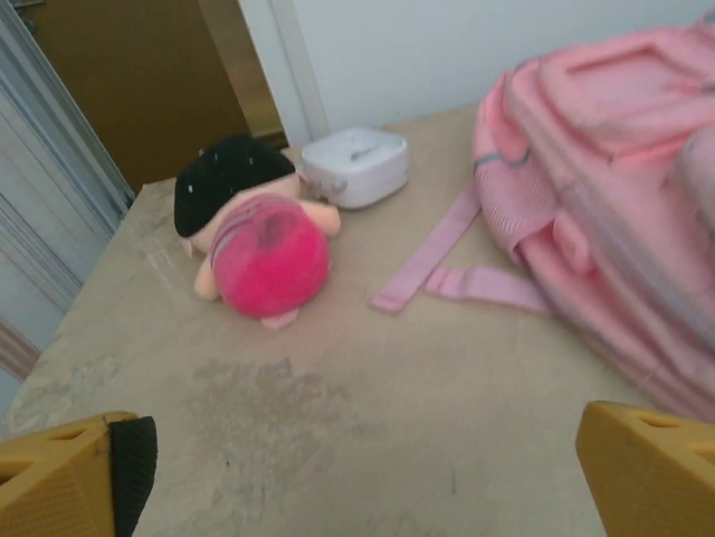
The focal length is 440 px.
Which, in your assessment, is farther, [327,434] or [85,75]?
[85,75]

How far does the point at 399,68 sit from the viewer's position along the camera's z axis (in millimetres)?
562

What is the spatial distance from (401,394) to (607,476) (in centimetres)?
17.9

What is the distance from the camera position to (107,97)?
130.1 cm

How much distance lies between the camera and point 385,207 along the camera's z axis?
1.295ft

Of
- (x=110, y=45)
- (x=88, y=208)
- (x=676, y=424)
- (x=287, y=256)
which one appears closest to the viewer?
(x=676, y=424)

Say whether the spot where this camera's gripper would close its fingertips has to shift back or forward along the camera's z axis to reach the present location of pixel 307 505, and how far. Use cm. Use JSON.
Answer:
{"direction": "forward", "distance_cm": 13.0}

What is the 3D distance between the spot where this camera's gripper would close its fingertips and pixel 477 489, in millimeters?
149

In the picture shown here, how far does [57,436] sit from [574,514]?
0.205m

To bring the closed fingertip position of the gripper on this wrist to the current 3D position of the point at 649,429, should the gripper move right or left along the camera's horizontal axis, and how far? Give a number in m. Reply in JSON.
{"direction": "right", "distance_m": 0.049}

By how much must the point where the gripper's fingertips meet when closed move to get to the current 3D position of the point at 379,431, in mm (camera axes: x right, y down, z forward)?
(12, 56, 150)

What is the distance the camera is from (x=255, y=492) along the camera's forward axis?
0.769 feet

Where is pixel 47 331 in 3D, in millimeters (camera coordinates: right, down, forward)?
(-304, 63, 431)

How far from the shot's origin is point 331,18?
0.522 m

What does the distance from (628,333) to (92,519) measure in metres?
0.239

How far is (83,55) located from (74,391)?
1237 millimetres

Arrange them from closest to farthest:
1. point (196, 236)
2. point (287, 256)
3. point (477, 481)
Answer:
1. point (477, 481)
2. point (287, 256)
3. point (196, 236)

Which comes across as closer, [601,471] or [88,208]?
[601,471]

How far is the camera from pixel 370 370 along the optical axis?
0.274 m

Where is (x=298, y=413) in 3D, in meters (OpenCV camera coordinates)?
(-0.033, 0.087, 0.264)

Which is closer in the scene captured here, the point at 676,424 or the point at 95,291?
the point at 676,424

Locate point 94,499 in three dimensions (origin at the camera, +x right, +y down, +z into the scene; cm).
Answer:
(-4.5, 4.0, 7.5)

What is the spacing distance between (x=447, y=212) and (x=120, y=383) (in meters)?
0.286

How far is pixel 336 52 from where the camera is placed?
0.548 m

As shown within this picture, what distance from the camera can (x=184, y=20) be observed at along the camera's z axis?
45.15 inches

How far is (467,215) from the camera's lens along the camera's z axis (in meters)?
0.360

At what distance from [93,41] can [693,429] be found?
148.8cm
